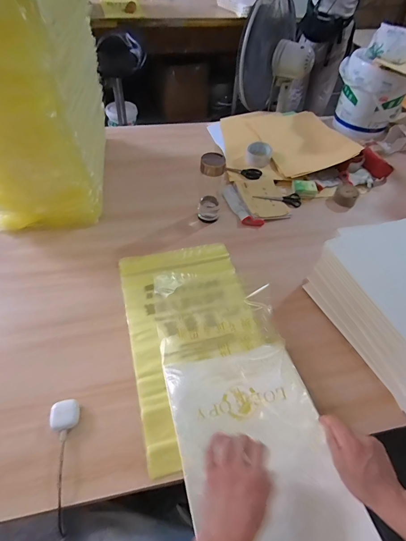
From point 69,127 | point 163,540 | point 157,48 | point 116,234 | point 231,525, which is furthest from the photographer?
point 157,48

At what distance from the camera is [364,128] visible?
1193mm

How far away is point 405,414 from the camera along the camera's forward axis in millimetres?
609

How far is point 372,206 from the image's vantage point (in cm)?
102.2

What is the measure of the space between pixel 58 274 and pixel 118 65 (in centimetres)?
148.0

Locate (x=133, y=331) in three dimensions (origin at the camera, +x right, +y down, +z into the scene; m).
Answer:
(-0.154, 0.137, 0.687)

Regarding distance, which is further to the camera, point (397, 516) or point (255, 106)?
point (255, 106)

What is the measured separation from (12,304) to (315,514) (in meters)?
0.71

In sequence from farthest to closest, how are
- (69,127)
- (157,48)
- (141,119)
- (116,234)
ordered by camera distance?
(141,119)
(157,48)
(116,234)
(69,127)

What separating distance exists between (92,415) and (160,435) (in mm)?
137

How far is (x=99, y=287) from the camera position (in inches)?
29.65

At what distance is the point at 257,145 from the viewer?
41.94 inches

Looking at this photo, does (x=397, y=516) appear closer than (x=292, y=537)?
Yes

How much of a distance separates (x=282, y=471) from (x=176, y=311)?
36.7 centimetres

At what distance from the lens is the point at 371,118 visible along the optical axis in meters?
1.15

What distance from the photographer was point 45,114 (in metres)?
0.64

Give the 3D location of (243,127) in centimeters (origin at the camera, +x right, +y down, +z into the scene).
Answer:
(15.2, -54.2, 117.0)

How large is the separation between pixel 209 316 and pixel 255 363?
157mm

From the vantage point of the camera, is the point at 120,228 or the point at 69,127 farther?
the point at 120,228

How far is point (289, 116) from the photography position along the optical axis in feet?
3.78

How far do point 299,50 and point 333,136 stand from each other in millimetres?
358

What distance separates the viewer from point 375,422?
611 mm

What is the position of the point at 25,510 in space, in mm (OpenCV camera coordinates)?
(-285, 386, 497)
